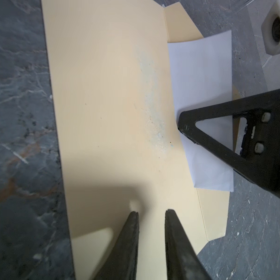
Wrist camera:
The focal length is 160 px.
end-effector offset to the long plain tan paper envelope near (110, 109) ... left by 3 cm, up by 6 cm and forward by 3 cm
